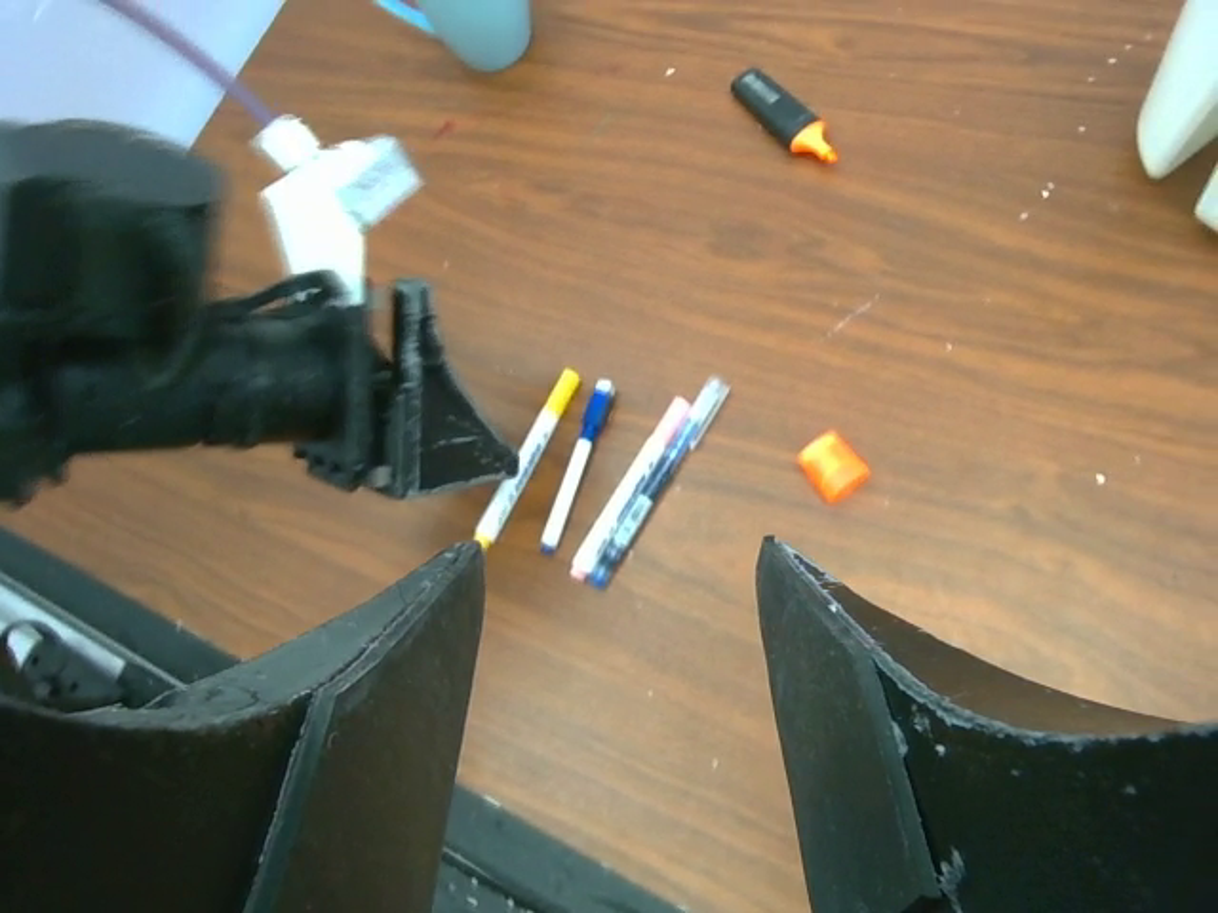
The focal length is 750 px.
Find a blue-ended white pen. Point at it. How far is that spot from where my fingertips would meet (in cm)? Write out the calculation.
Where the fingertips would meet: at (617, 558), depth ≈ 14.9 cm
Blue-ended white pen: at (602, 398), depth ≈ 45.5 cm
Ahead = object depth − fingertip depth = 45.5 − 14.9 = 30.6 cm
Right of the fingertips ≈ -1.2 cm
Down from the fingertips ≈ -6.0 cm
Distance = √(ahead² + right² + down²) = √(30.6² + (-1.2)² + (-6.0)²) = 31.2 cm
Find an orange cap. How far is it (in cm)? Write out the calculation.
Pixel: (830, 465)
Edge pixels: (810, 442), (852, 489)
Span in the image = √((852 − 810)² + (489 − 442)²) = 63 px
True span ≈ 3.4 cm
Depth = focal length × true span / span in the image = 750 × 3.4 / 63 = 40.5 cm
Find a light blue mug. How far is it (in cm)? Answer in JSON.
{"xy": [488, 33], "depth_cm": 54.7}
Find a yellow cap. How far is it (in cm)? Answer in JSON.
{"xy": [568, 381], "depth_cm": 47.1}
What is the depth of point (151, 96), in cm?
62.7
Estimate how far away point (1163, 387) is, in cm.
39.6
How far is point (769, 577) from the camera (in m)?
0.135
